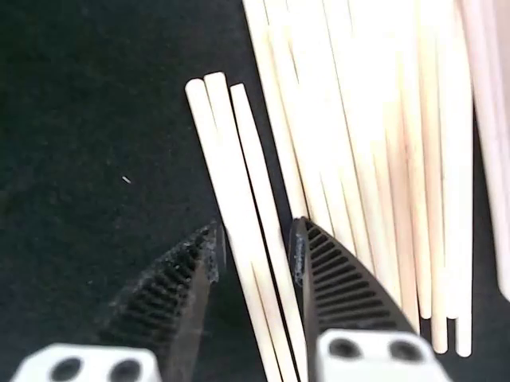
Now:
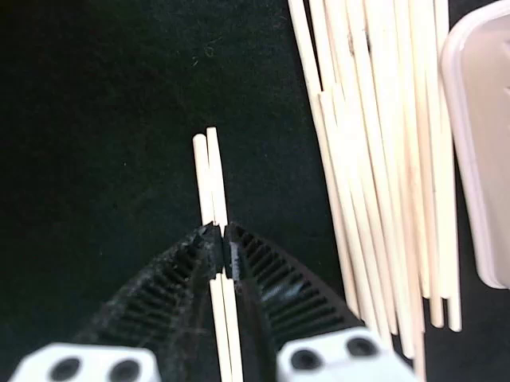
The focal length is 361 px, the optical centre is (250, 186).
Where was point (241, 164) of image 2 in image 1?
[155, 137]
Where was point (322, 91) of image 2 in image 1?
[269, 26]
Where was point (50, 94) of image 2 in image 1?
out of view
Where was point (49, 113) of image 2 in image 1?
out of view
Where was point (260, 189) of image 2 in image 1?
[187, 174]
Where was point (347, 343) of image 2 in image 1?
on the gripper
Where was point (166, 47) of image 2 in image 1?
out of view
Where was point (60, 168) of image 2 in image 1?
out of view
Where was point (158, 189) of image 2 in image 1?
[34, 174]
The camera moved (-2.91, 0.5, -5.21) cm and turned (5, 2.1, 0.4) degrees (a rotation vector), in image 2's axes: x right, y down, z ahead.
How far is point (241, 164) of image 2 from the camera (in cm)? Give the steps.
In image 1: (155, 137)
Lens distortion: small
Without the rotation = (155, 137) rotated by (-5, -2.1, -0.4) degrees = (141, 169)
Parallax in x = 141 - 241 = -100 px
Pixels from centre = 141 - 250 = -109 px
Depth = (focal length * move right - pixels from centre * move ahead) / parallax = (361 * (-2.91) - (-109) * (-5.21)) / (-100) = (-1050.51 - 567.89) / (-100) = -1618.4 / (-100) = 16.2 cm
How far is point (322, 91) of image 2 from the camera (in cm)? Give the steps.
In image 1: (269, 26)
Lens distortion: small
Without the rotation = (269, 26) rotated by (-5, -2.1, -0.4) degrees = (254, 62)
Parallax in x = 254 - 322 = -68 px
Pixels from centre = 254 - 250 = 4 px
Depth = (focal length * move right - pixels from centre * move ahead) / parallax = (361 * (-2.91) - 4 * (-5.21)) / (-68) = (-1050.51 - (-20.84)) / (-68) = -1029.67 / (-68) = 15.1 cm
